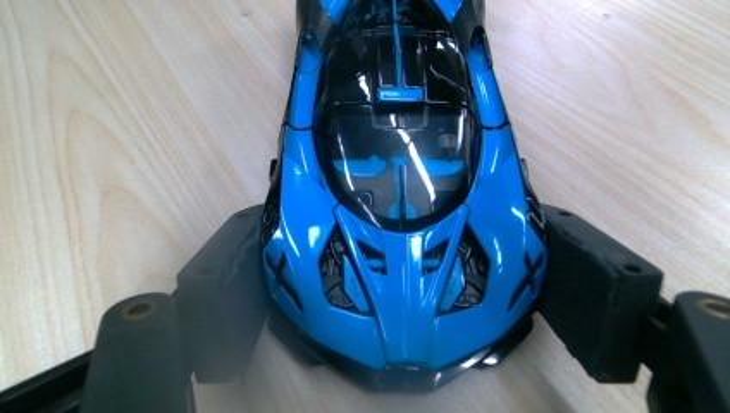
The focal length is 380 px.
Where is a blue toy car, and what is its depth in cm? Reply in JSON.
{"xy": [403, 226], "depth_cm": 8.8}
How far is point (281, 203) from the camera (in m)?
0.09
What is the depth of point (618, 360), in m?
0.07
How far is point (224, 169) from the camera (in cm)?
12.5
